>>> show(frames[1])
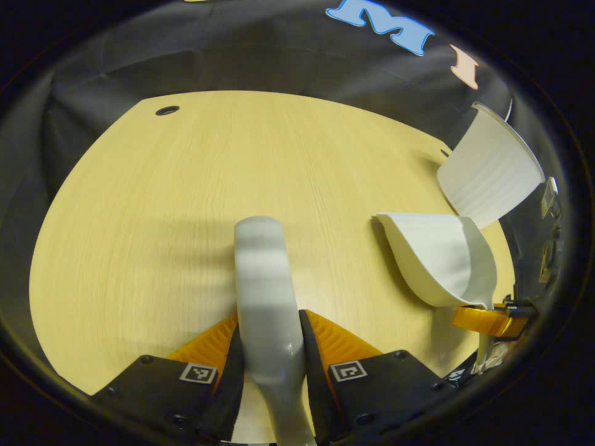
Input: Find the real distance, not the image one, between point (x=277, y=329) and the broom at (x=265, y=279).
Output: 4.0 centimeters
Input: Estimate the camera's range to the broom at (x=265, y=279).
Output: 12.7 centimeters
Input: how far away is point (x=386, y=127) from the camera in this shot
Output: 54.1 centimeters
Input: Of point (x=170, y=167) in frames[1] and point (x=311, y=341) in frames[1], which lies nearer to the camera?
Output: Point (x=311, y=341) in frames[1]
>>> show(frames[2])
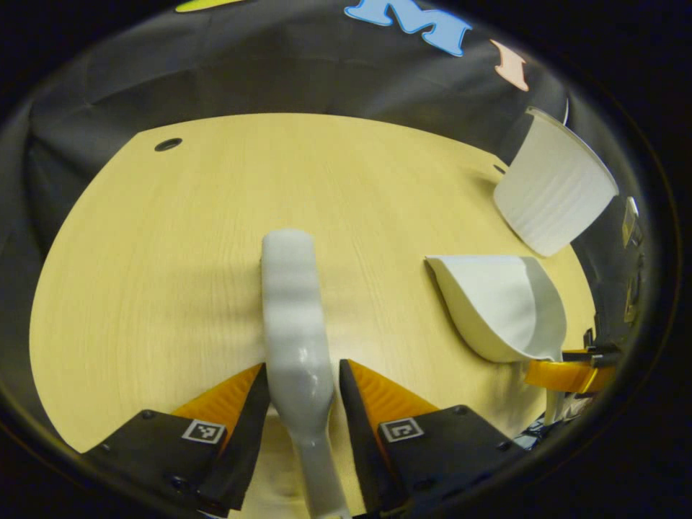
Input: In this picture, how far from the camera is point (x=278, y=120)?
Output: 40.4 centimeters
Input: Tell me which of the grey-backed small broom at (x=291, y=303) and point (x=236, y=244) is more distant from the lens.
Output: Point (x=236, y=244)
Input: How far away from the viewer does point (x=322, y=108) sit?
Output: 45.4 centimeters
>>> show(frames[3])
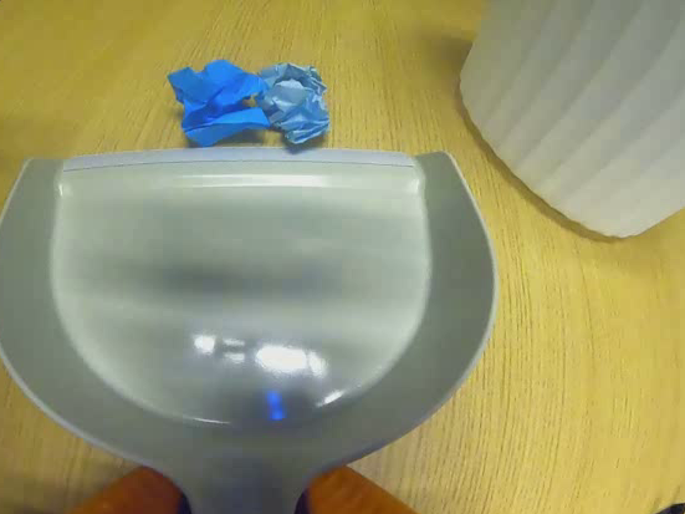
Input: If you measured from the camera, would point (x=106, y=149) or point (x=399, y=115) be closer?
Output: Point (x=106, y=149)
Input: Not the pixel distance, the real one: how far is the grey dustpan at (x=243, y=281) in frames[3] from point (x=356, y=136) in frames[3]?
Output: 11.1 centimeters
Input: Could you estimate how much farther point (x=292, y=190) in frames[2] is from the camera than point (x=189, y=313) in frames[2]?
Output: 11.2 centimeters
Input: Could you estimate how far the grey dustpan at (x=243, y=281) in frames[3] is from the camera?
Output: 15.3 centimeters
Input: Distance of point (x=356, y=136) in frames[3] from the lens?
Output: 21.0 centimeters
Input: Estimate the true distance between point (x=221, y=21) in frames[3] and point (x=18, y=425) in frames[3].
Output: 30.9 centimeters
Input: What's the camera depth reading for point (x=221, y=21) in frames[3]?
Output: 24.6 centimeters
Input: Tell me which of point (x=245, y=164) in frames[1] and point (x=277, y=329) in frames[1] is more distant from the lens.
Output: Point (x=245, y=164) in frames[1]
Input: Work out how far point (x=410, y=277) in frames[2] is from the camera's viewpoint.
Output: 23.9 centimeters
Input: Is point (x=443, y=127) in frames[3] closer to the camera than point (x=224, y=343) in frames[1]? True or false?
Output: False
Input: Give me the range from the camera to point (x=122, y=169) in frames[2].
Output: 23.5 centimeters
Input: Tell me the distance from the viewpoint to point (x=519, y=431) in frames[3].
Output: 15.9 centimeters
